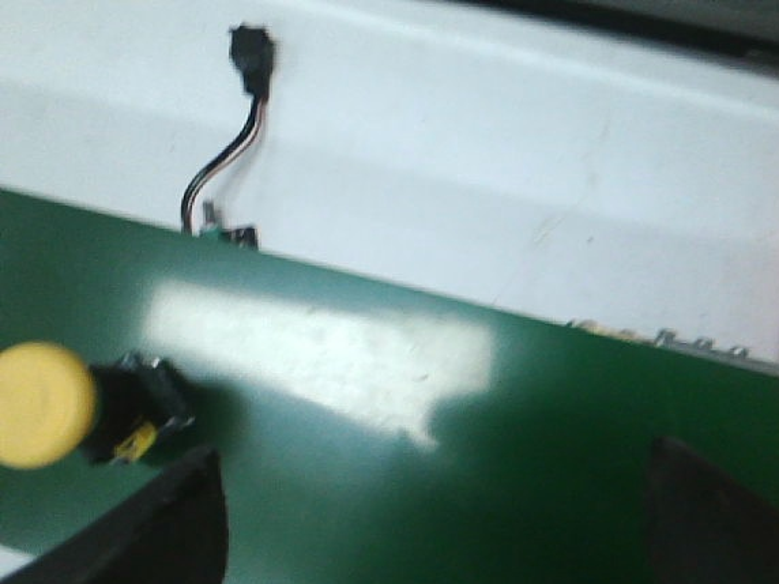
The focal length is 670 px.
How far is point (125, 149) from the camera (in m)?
0.363
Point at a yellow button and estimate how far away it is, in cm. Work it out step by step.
Location: (46, 384)
Edges: (49, 343), (49, 463)
Apparent size = 463 - 343 = 120 px
True size: about 3.5 cm
Distance from the camera = focal length * true size / apparent size = 670 * 3.5 / 120 = 19.5 cm
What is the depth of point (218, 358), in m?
0.272
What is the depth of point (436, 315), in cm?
26.9
